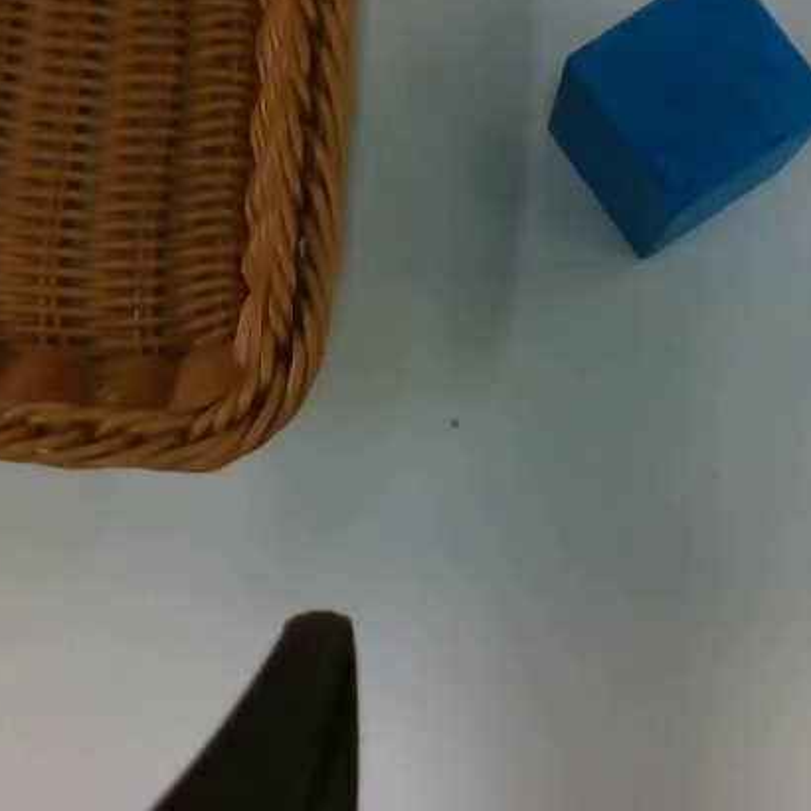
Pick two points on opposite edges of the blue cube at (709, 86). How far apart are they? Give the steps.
True span ≈ 6.6 cm
Edges: (582, 177), (784, 34)
Span in the image = √((784 - 582)² + (177 - 34)²) = 247 px
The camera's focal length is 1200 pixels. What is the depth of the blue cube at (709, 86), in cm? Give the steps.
Depth = focal length × true span / span in the image = 1200 × 6.6 / 247 = 32.1 cm
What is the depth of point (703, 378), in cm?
34.6
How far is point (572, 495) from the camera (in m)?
0.341
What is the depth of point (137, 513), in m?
0.341
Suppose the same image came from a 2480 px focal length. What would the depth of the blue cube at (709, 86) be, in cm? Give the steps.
Depth = focal length × true span / span in the image = 2480 × 6.6 / 247 = 66.3 cm
